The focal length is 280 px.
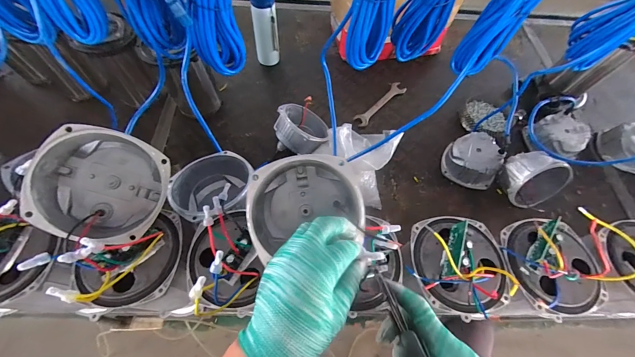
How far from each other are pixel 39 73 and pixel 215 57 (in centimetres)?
72.6

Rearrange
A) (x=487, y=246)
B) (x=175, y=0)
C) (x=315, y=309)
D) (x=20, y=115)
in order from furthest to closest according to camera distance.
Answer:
(x=20, y=115) > (x=487, y=246) > (x=175, y=0) > (x=315, y=309)

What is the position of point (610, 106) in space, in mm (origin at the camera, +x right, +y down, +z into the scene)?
(952, -234, 898)

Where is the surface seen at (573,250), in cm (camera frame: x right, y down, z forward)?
(37.5, 10.5, 40.6)

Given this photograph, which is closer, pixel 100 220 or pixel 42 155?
pixel 42 155

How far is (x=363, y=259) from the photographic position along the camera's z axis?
0.297m

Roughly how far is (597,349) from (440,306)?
1.767 metres

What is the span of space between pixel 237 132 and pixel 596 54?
0.785 meters

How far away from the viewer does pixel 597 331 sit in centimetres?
136.6

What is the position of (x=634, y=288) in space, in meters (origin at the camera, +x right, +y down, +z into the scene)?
(0.441, 0.152, 0.385)

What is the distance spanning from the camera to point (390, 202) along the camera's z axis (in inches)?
27.04

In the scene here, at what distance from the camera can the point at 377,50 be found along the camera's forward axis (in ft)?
1.523

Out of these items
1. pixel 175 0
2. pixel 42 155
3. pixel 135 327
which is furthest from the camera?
pixel 135 327

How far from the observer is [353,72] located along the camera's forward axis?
0.888m

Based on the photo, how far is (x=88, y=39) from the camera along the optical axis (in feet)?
1.459

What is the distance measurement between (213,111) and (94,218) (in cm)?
47.6

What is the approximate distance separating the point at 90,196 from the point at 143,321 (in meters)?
0.504

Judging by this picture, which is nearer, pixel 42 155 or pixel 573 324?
pixel 42 155

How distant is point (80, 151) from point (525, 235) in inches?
25.05

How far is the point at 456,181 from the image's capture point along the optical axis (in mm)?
715

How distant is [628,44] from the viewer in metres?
0.667

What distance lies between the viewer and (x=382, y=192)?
69.4 centimetres
